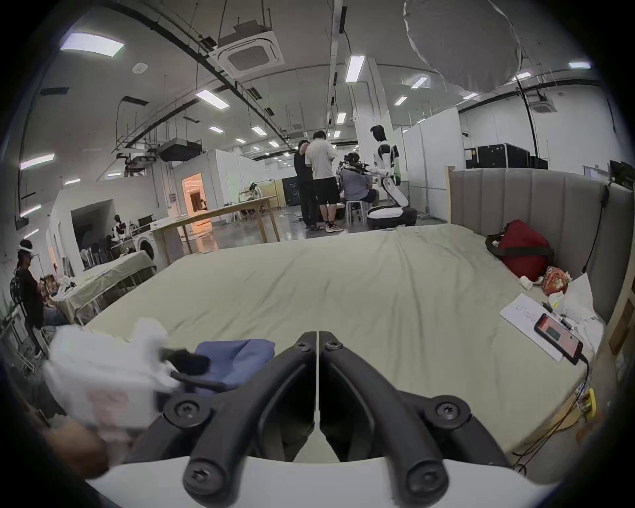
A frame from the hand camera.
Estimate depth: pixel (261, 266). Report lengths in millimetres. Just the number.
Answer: 832
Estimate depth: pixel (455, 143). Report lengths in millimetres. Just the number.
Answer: 1834
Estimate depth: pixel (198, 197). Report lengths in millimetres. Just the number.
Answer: 6721
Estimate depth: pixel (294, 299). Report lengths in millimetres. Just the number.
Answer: 535
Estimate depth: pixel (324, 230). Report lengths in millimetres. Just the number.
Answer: 3234
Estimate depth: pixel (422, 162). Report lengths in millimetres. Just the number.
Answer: 2827
